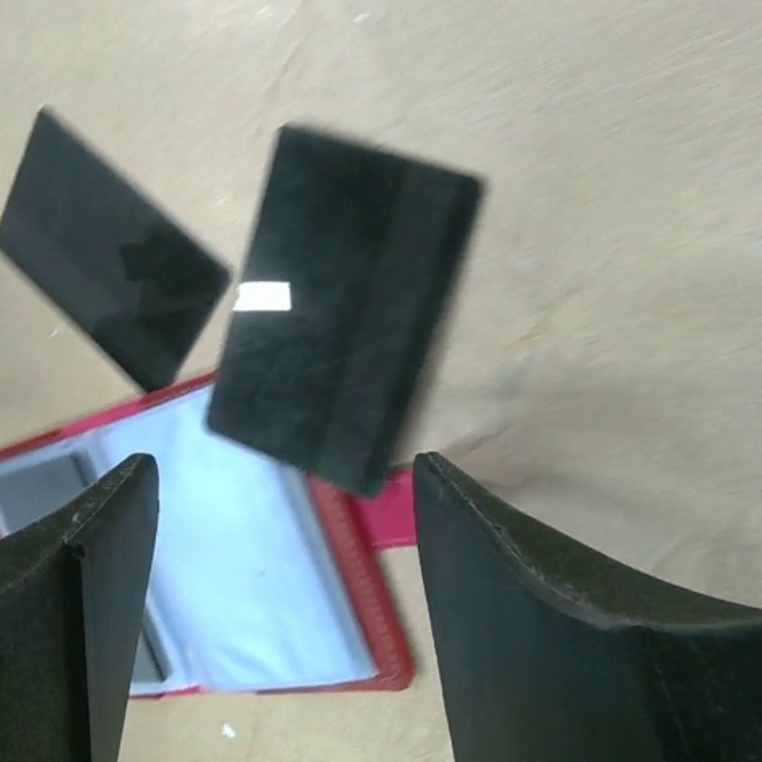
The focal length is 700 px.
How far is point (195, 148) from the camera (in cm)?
19.2
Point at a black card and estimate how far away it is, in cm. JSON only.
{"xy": [365, 211], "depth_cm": 17.2}
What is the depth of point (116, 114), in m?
0.202
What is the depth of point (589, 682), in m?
0.061
